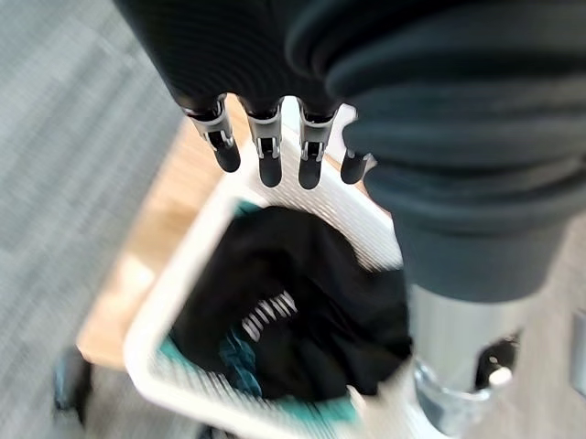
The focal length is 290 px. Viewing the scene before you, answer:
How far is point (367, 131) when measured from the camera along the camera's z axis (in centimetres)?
6.3

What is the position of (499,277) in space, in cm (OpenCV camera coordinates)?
(4.5, 0.9, 6.4)

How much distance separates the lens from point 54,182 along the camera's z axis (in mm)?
636

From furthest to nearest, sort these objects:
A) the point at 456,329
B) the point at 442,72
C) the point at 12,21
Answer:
the point at 12,21, the point at 456,329, the point at 442,72

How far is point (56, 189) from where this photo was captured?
0.64 metres

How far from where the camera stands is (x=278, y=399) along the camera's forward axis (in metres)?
0.34

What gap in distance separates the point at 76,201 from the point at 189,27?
0.75m

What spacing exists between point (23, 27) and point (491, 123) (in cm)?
103.0

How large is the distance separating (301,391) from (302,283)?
0.14 m

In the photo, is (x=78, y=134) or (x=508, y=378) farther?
(x=78, y=134)

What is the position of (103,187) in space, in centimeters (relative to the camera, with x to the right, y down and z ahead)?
(-45.8, -11.3, 67.6)

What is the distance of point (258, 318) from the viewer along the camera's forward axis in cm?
37.3

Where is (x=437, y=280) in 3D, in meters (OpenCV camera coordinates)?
(0.034, 0.011, 0.072)

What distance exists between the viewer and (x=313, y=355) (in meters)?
0.37

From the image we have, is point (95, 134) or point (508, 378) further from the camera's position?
point (95, 134)

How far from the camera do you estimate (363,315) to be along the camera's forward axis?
15.24 inches

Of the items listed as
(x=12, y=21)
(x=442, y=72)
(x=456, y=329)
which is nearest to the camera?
(x=442, y=72)

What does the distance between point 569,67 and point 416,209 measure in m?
0.03

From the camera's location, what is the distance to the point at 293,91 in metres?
0.08

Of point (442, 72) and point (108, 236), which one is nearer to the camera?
point (442, 72)

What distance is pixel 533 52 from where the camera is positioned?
43 millimetres

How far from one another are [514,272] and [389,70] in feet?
0.16
